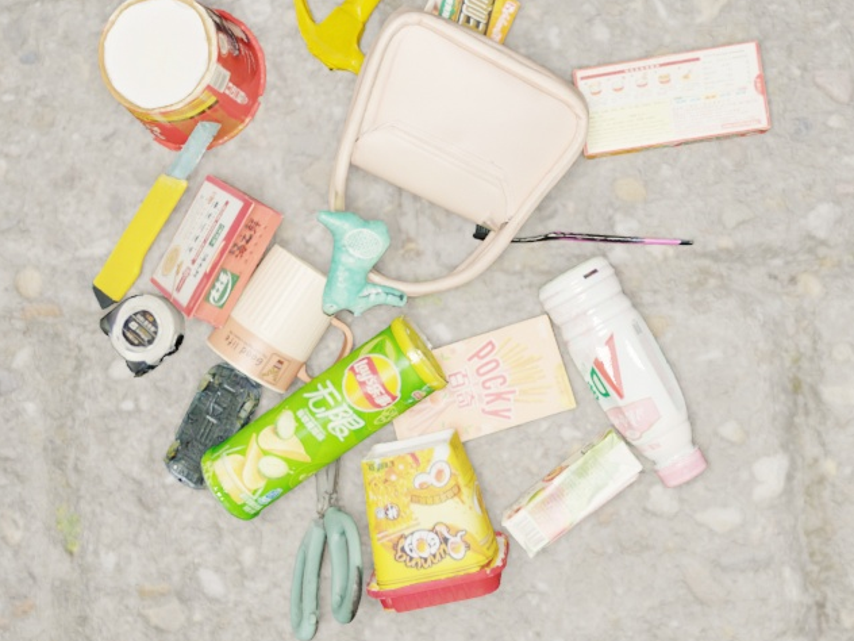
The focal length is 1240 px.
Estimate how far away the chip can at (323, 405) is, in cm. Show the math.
Edges: (215, 496), (427, 347)
Actual span parallel to the image plane ≈ 22.0 cm
Span in pixels = √((427 - 215)² + (496 - 347)²) = 259 px
Distance = focal length · actual span / span in pixels = 1240 · 22.0 / 259 = 105.3 cm
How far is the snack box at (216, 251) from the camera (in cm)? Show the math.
Edges: (247, 195), (182, 313)
Actual span parallel to the image plane ≈ 11.7 cm
Span in pixels = √((247 - 182)² + (313 - 195)²) = 135 px
Distance = focal length · actual span / span in pixels = 1240 · 11.7 / 135 = 107.5 cm
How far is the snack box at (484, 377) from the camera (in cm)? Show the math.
Edges: (392, 423), (566, 369)
Actual span parallel to the image plane ≈ 15.8 cm
Span in pixels = √((566 - 392)² + (423 - 369)²) = 182 px
Distance = focal length · actual span / span in pixels = 1240 · 15.8 / 182 = 107.6 cm
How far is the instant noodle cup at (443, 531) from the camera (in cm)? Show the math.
Edges: (435, 432), (434, 605)
Actual span parallel to the image plane ≈ 14.3 cm
Span in pixels = √((435 - 434)² + (605 - 432)²) = 173 px
Distance = focal length · actual span / span in pixels = 1240 · 14.3 / 173 = 102.5 cm
